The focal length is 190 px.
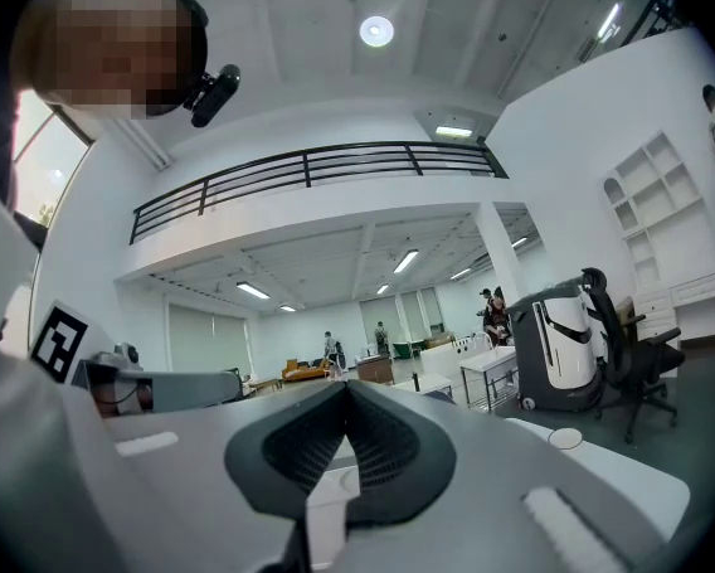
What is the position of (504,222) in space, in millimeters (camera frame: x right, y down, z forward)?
(2968, -1293, 3220)

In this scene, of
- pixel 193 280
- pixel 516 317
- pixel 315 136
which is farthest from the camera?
pixel 193 280

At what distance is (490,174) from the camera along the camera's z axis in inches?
100.43

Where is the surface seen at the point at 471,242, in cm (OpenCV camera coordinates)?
(260.8, -100.6, 395.4)

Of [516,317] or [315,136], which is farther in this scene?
[315,136]

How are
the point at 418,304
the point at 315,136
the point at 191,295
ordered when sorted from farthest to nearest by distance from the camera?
1. the point at 418,304
2. the point at 191,295
3. the point at 315,136

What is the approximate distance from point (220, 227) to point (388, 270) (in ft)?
12.493

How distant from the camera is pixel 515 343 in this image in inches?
57.92

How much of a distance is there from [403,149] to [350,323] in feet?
15.278

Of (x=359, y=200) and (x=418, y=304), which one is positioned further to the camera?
(x=418, y=304)

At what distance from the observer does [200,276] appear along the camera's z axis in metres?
2.791

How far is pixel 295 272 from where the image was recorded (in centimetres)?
368.3

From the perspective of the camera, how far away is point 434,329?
566.3cm

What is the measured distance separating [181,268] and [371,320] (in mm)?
4899

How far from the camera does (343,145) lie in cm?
226.9

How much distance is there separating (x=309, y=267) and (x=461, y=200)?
2.769 m

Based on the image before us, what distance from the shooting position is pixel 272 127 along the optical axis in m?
2.330

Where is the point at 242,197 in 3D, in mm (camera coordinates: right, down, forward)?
(-1479, -1166, 2082)

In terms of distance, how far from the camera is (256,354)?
5.292m

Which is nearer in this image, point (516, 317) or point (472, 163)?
point (516, 317)

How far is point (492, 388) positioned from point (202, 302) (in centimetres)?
555.8

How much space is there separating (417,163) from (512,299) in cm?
213.5

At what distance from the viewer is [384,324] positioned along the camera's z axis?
5.803 metres
